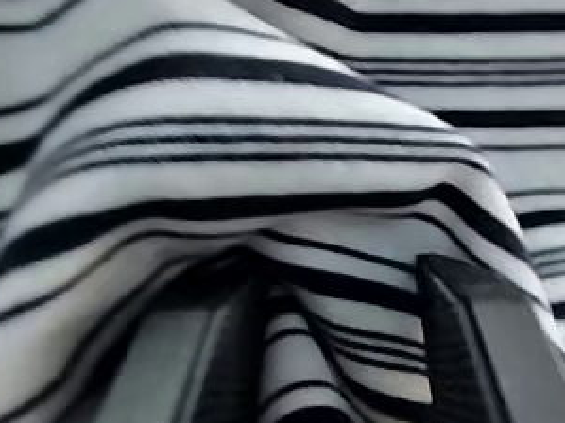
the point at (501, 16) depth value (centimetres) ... 11
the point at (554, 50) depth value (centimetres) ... 11
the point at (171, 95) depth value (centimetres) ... 8
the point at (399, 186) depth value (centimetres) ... 9
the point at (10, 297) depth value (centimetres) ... 7
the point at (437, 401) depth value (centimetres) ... 8
